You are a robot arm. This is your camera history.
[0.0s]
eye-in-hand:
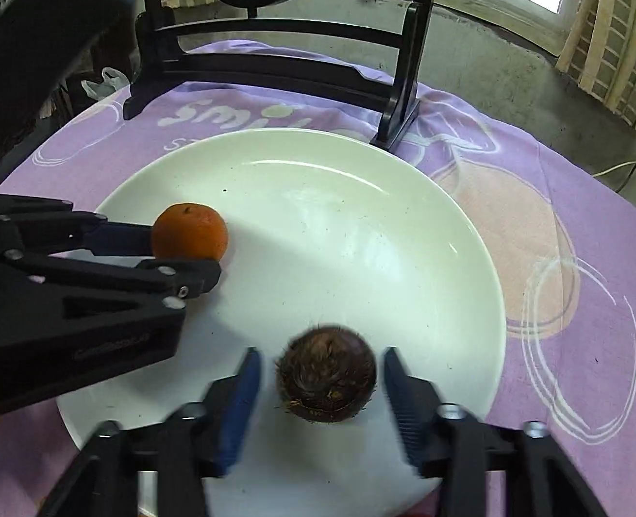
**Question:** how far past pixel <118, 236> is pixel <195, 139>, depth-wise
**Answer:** Depth difference is 12.0 cm.

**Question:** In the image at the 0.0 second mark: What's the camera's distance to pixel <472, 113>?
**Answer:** 30.8 cm from the camera.

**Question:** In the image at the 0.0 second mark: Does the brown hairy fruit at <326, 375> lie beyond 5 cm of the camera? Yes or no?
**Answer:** yes

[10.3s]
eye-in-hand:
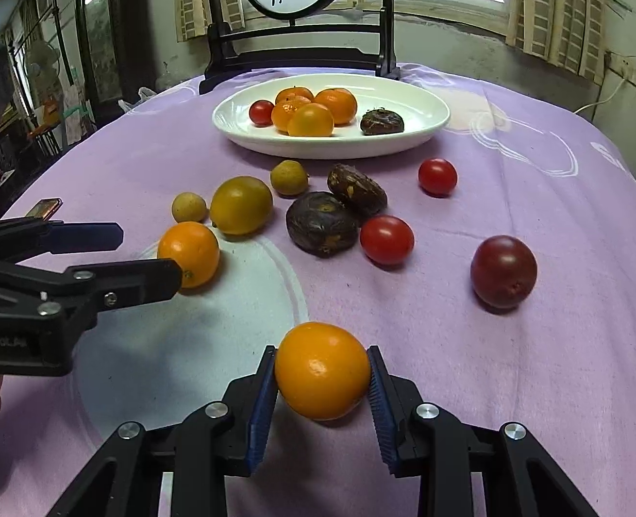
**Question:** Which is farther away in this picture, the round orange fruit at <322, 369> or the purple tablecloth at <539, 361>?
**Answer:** The purple tablecloth, by depth.

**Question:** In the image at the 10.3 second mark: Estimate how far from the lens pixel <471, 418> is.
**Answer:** About 10.6 cm from the camera.

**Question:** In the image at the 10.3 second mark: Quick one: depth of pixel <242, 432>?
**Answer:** Somewhere near 6.7 cm.

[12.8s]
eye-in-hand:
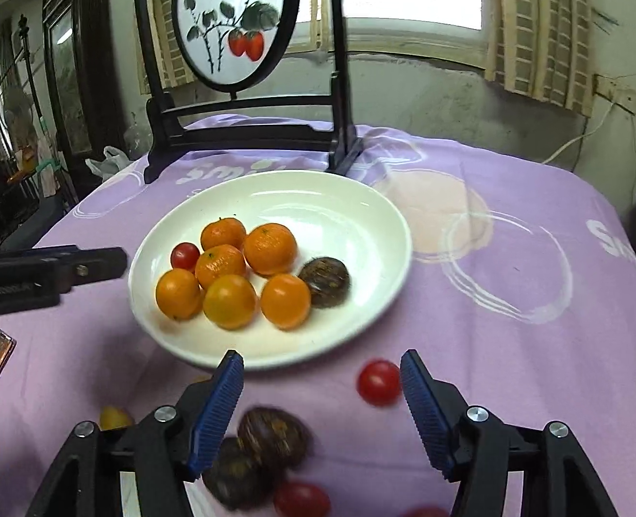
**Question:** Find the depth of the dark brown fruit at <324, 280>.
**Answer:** That's 22.2 cm.

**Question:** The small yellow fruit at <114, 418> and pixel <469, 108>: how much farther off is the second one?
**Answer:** 63.5 cm.

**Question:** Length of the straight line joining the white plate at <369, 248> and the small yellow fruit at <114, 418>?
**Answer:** Roughly 25.2 cm.

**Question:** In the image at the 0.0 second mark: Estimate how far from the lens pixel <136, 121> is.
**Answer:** Roughly 30.1 cm.

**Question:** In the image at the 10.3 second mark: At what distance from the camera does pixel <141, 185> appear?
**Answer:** Approximately 26.0 cm.

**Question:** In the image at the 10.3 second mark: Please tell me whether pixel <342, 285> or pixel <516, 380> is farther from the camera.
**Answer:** I think pixel <342, 285>.

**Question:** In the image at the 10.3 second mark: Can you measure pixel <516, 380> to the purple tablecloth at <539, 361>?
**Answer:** Estimated: 2.0 cm.

